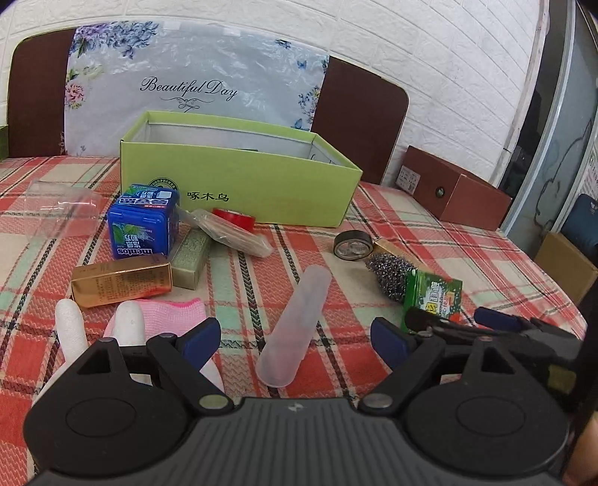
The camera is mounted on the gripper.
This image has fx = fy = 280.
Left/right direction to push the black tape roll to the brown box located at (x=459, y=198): right.
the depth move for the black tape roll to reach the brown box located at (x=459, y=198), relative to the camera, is farther
